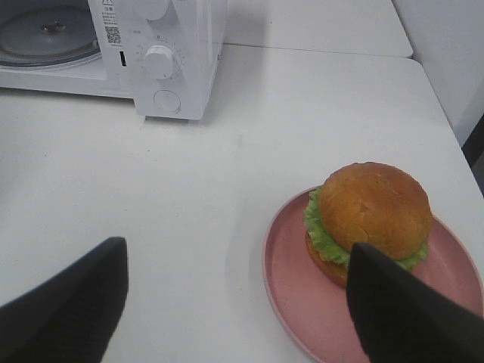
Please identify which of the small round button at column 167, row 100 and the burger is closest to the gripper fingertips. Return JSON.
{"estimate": "burger"}

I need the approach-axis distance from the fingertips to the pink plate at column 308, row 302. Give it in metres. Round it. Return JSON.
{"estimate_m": 0.18}

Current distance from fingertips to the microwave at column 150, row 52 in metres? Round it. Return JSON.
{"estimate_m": 0.37}

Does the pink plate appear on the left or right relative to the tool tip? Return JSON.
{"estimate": "right"}

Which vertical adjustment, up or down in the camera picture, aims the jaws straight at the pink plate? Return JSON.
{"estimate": "down"}

